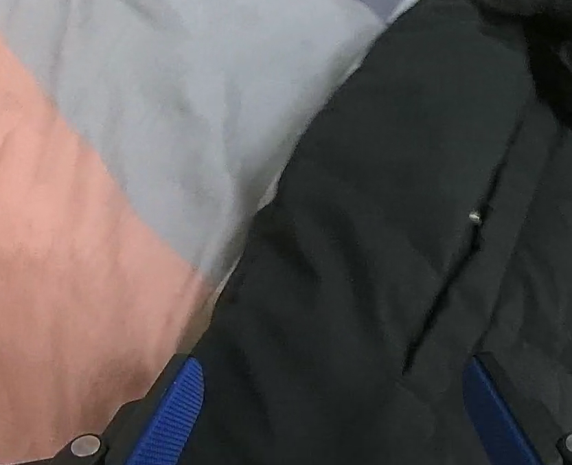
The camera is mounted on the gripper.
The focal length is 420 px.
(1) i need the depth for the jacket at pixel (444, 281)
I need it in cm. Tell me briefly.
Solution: Measured from the camera, the jacket at pixel (444, 281) is 16.2 cm away.
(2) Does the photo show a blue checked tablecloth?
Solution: no
